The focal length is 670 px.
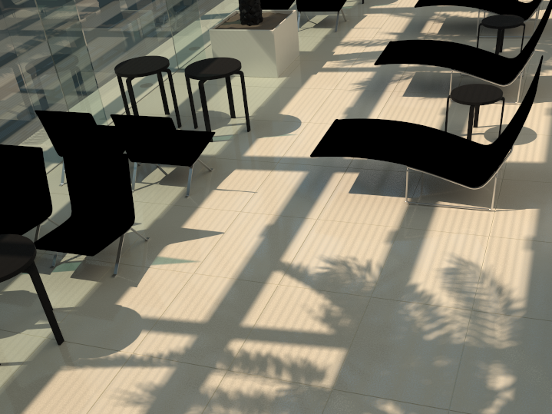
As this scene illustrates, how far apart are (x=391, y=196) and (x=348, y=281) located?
154 centimetres

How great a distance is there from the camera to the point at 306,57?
36.3 feet

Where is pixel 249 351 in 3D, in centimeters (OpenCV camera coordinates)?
(-20, 110, 507)

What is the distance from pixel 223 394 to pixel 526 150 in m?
4.70

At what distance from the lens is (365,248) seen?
20.3 feet

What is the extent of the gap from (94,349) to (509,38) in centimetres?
839

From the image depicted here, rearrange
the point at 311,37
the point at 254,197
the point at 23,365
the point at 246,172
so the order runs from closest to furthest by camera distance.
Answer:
the point at 23,365 < the point at 254,197 < the point at 246,172 < the point at 311,37

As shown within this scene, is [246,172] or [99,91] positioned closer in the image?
[246,172]

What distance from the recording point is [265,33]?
33.3ft

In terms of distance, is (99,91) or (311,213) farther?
(99,91)

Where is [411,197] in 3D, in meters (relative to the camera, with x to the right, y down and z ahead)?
(1.36, -0.08, 6.93)

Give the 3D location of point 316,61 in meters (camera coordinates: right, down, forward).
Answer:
(0.62, -2.14, 10.88)

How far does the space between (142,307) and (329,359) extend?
1768 millimetres

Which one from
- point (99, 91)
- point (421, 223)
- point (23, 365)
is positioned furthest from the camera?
point (99, 91)

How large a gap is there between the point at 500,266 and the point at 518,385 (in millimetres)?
1460

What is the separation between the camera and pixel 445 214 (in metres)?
6.58

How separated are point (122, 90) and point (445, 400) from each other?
631cm

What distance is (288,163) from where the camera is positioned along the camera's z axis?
788 cm

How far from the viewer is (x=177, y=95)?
1016cm

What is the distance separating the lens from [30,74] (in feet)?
26.2

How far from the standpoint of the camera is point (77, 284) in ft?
20.1

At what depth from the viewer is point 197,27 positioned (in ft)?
35.1

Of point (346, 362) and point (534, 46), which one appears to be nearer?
point (346, 362)
